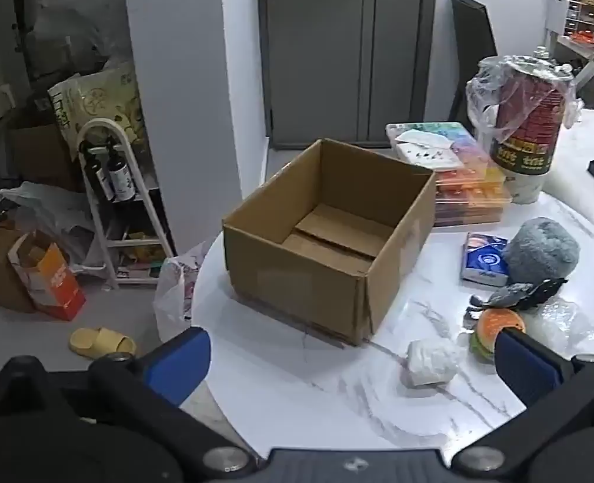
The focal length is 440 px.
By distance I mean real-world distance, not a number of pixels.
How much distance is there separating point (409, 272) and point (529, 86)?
293 millimetres

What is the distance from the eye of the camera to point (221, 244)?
0.548 meters

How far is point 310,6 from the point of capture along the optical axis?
173.5 centimetres

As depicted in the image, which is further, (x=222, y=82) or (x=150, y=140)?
(x=150, y=140)

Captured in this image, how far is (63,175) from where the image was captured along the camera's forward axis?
148.7 centimetres

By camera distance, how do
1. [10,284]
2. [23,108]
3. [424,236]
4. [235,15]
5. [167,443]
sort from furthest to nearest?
[23,108]
[10,284]
[235,15]
[424,236]
[167,443]

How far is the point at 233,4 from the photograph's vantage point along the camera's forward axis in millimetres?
1065

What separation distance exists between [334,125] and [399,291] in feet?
5.773

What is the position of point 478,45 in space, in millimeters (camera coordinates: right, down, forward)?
(704, -782, 1512)

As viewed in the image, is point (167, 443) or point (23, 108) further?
point (23, 108)

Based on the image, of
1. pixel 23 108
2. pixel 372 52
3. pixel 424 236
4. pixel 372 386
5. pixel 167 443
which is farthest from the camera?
pixel 372 52

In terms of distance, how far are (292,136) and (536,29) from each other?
1349 mm

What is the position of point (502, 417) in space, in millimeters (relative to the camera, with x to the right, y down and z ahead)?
(180, 161, 340)

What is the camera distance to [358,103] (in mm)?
2034

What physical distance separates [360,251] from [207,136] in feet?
2.505

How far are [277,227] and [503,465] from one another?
18.33 inches

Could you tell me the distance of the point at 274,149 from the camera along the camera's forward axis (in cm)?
217.6

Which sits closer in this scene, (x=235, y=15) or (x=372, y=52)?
(x=235, y=15)

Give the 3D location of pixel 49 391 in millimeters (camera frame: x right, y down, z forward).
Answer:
(-52, 31, 76)

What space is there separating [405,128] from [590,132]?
1113mm

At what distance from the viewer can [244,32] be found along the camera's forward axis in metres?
1.319

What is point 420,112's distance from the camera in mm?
2033

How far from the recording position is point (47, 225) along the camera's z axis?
1332 millimetres
